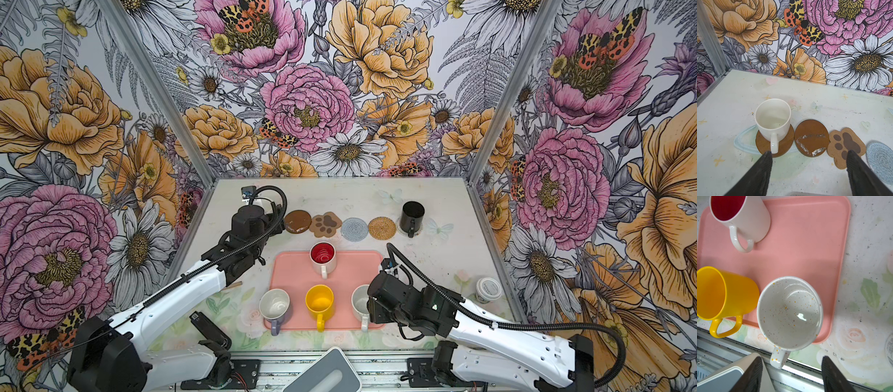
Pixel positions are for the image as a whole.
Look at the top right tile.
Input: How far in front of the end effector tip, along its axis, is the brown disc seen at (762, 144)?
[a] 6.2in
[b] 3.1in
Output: a
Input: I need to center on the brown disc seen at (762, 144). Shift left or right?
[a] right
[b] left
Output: b
